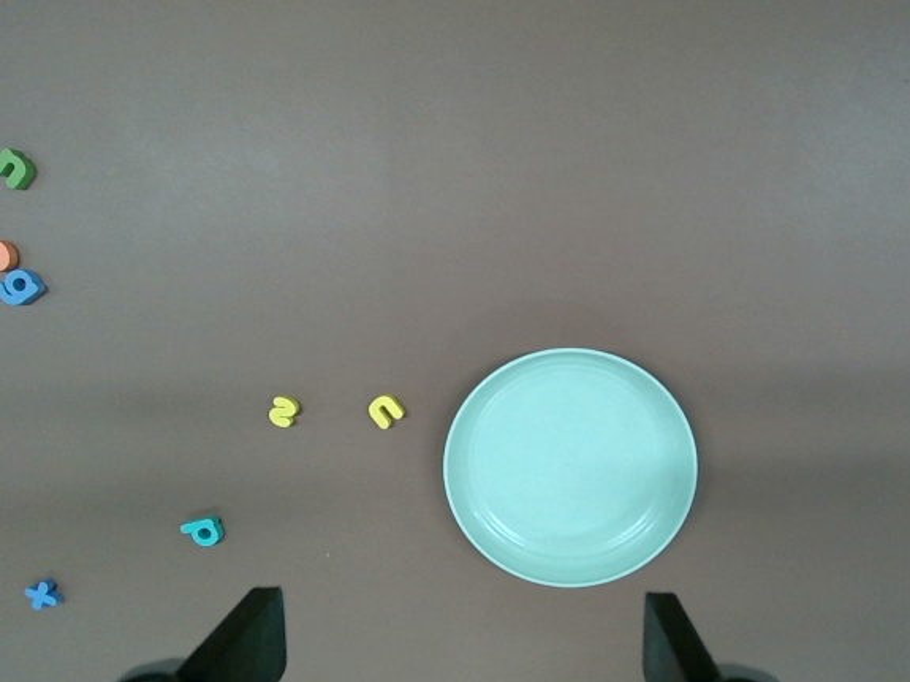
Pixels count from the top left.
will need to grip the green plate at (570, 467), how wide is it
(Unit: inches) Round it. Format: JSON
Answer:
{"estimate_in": 8}
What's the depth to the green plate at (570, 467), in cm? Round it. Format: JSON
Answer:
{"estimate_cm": 50}
